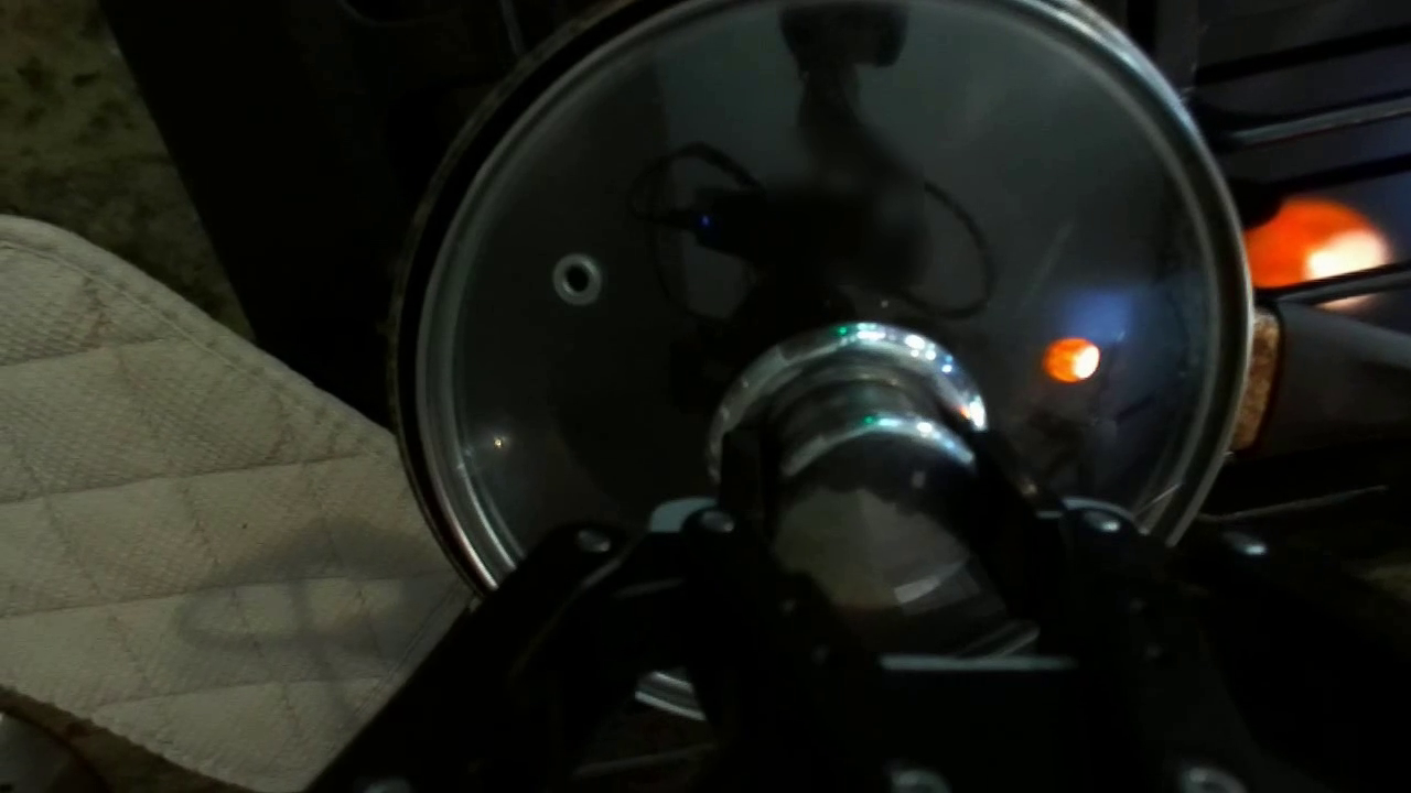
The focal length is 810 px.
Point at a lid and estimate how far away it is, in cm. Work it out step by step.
Pixel: (756, 172)
Edge pixels: (404, 305), (1238, 244)
Apparent size = √((1238 − 404)² + (305 − 244)²) = 836 px
Actual size ≈ 18.2 cm
Distance from the camera = focal length × actual size ÷ apparent size = 810 × 18.2 ÷ 836 = 17.6 cm
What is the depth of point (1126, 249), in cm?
17.9
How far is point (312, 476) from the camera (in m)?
0.29
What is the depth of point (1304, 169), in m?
0.26
